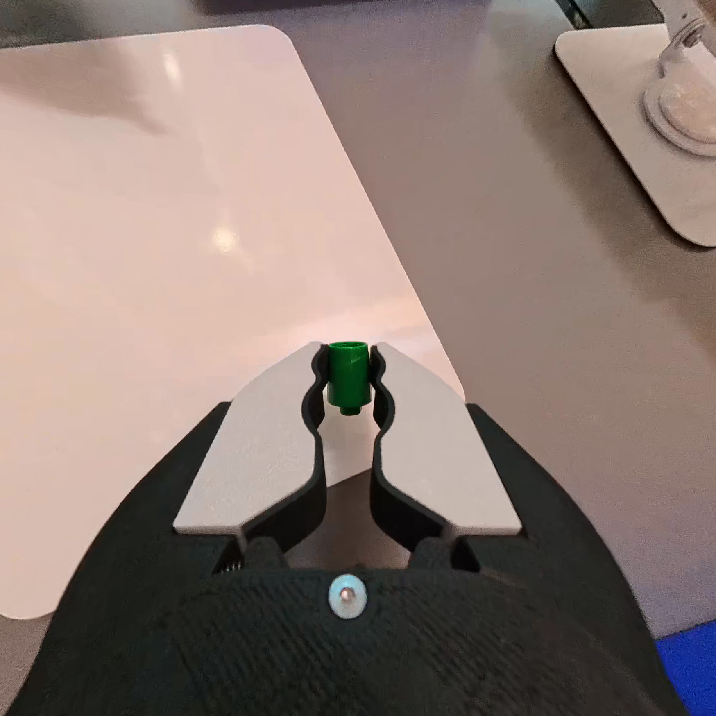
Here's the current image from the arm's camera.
Q: distance between the green marker cap at <347, 377> and pixel <507, 63>? Use cm. Tell me briefly.
Answer:
About 32.7cm.
The green marker cap at <347, 377> or pixel <116, 82>, farther from camera? Tell me briefly.
Answer:
Pixel <116, 82> is more distant.
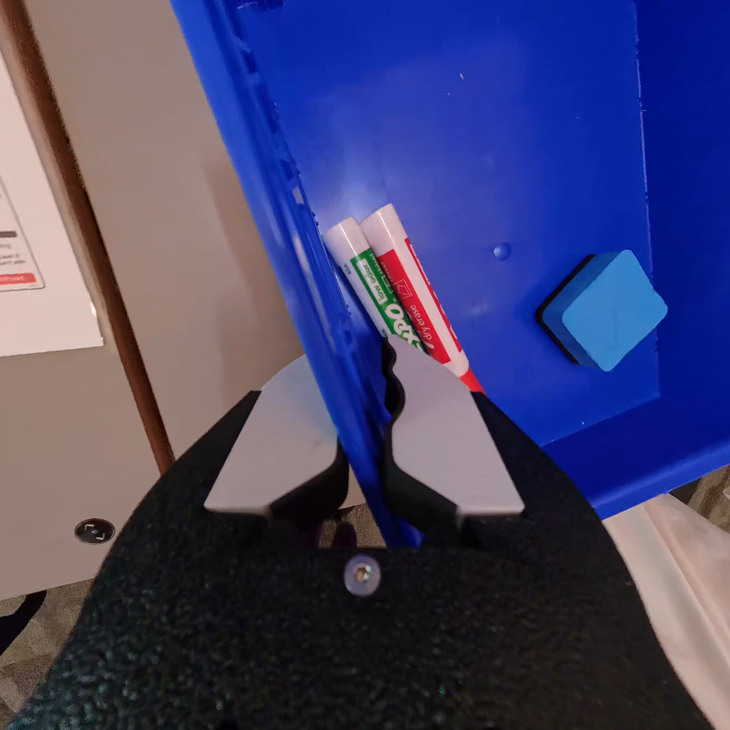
Q: distance between the green marker at <365, 284> and the eraser at <604, 310>? Use cm. Tell me briefly.
Answer:
About 13.0cm.
The eraser at <604, 310> or pixel <358, 386>, farther from camera? Tell me briefly.
Answer:
The eraser at <604, 310> is more distant.
